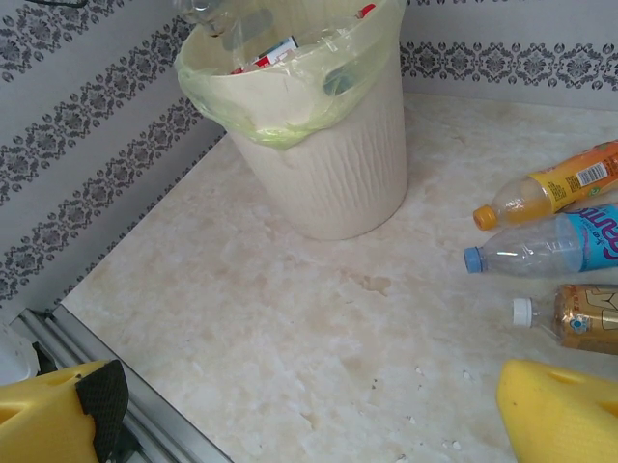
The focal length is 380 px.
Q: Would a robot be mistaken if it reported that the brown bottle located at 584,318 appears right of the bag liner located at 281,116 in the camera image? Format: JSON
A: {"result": "no"}
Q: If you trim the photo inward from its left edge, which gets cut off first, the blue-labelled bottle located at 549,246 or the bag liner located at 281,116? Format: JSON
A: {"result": "the bag liner"}
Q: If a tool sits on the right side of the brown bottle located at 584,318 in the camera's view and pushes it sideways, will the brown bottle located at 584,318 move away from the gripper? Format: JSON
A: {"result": "no"}
